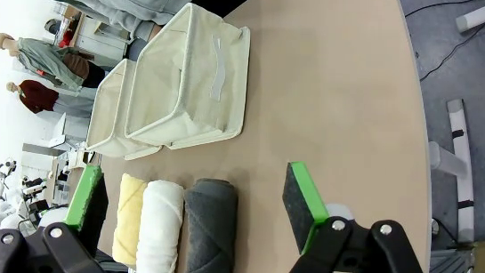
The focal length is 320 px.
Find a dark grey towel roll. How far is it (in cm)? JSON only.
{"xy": [211, 202], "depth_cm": 47.0}
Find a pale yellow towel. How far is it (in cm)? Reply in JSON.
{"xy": [125, 236], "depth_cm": 70.4}
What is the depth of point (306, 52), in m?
0.473
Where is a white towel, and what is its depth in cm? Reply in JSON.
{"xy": [163, 197], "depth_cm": 60.7}
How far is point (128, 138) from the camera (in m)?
0.699
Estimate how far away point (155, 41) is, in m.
0.712
